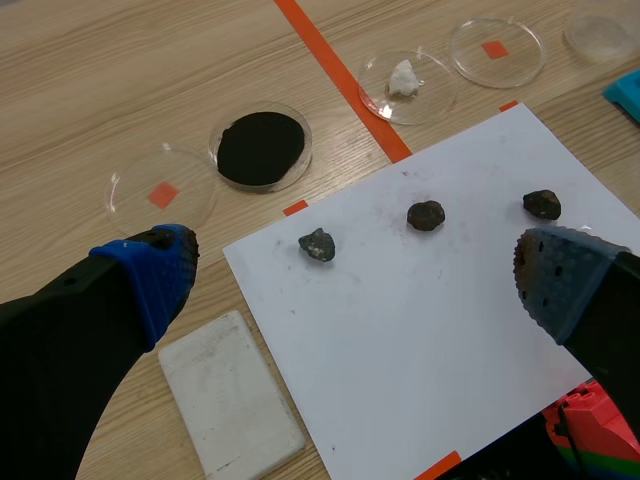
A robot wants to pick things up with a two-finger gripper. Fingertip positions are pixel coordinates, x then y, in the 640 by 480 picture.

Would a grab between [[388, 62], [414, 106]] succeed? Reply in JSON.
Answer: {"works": true}

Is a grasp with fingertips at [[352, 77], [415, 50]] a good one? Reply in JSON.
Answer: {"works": false, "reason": "misses"}

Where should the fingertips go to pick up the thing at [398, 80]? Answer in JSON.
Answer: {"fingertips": [[377, 80], [429, 88]]}

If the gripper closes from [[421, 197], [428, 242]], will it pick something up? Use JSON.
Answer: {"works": true}

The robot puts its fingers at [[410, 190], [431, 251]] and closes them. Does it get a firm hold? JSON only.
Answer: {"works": true}

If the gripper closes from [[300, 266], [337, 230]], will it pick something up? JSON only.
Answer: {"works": true}

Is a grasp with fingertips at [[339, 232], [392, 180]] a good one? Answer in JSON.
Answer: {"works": false, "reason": "misses"}

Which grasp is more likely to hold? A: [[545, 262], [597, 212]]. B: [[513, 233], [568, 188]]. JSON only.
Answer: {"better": "B", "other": "misses"}

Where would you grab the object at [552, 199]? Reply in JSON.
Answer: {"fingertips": [[517, 226], [564, 195]]}

